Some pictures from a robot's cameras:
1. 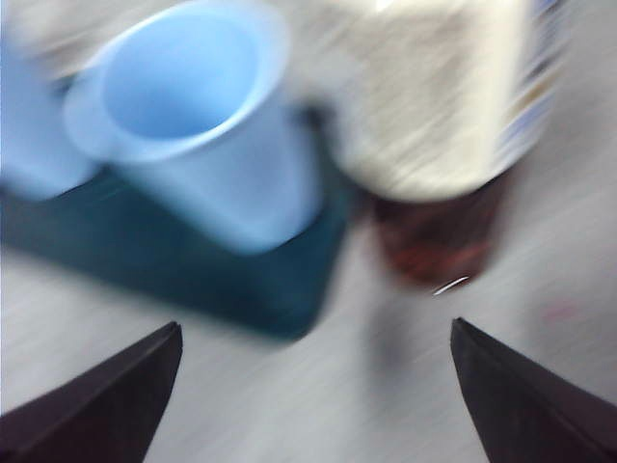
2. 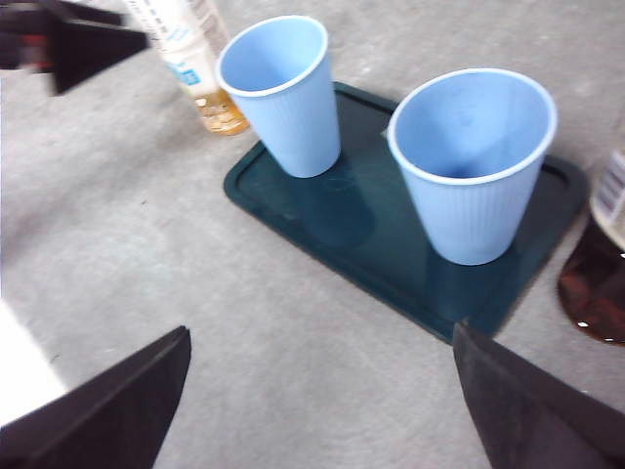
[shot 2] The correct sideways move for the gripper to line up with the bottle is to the left.
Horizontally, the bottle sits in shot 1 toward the right.
